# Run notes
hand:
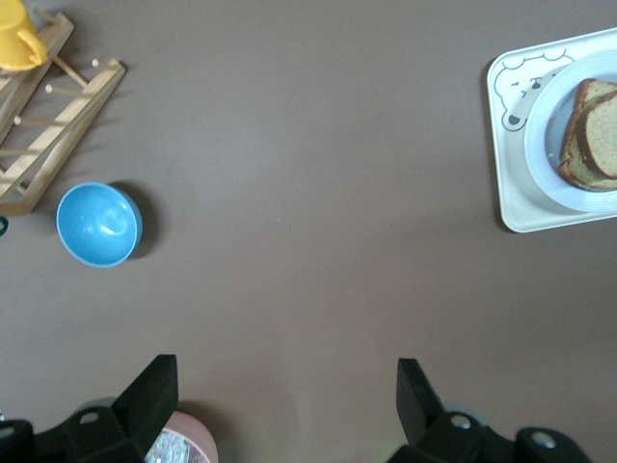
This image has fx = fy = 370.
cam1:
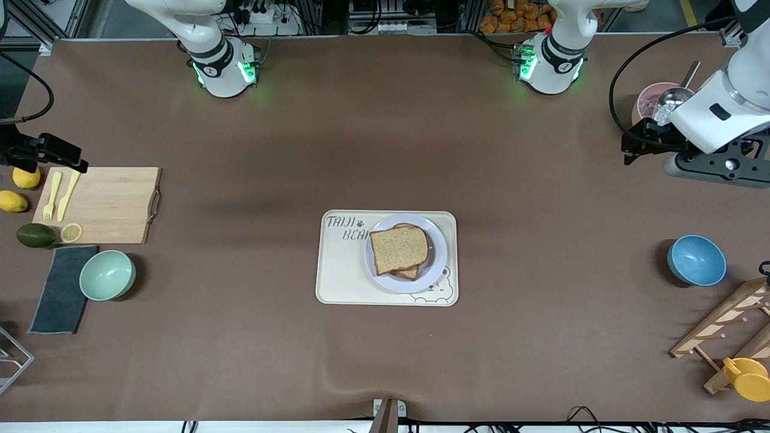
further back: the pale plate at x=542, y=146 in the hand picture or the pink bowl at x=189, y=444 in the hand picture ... pink bowl
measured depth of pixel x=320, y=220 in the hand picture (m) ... 0.61
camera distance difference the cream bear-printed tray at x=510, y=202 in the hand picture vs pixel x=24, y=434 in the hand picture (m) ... 0.48
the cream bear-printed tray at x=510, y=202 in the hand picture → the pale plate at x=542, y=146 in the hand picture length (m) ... 0.09
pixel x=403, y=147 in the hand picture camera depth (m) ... 0.58
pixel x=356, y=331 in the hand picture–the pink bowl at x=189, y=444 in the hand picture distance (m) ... 0.36
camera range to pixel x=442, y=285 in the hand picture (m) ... 0.61
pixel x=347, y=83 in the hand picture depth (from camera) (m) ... 0.56
